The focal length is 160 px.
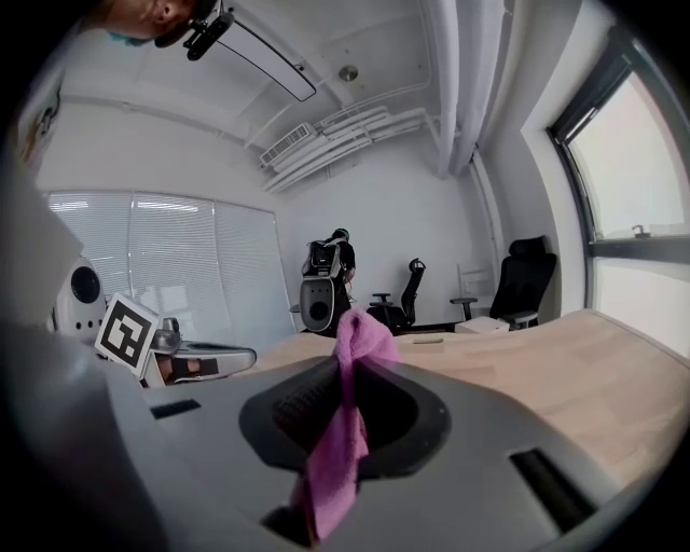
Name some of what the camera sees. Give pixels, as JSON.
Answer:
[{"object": "cloth", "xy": [344, 437]}]

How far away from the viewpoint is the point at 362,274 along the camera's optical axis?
232.2 cm

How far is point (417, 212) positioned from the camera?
76.14 inches

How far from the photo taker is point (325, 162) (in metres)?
2.115

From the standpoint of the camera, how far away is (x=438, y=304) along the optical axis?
1923mm

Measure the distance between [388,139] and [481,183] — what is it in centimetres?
149.6

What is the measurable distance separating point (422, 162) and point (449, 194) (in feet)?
1.899

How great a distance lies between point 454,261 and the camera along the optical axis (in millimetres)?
1796

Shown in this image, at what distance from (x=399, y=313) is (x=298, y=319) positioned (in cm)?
182.3

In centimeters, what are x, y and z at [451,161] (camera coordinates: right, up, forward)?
(118.5, 134.4, 148.0)

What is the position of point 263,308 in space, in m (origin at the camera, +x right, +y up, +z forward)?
(-1.302, -0.492, 2.290)

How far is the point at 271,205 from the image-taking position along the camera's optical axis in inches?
104.02

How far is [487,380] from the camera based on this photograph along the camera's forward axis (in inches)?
10.08

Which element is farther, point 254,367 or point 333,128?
point 333,128

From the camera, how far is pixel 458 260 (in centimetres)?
177.0

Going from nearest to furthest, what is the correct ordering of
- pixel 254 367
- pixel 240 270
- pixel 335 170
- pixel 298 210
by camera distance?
pixel 254 367 → pixel 240 270 → pixel 335 170 → pixel 298 210

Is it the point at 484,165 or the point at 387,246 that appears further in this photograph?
the point at 387,246

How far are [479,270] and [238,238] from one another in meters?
3.219
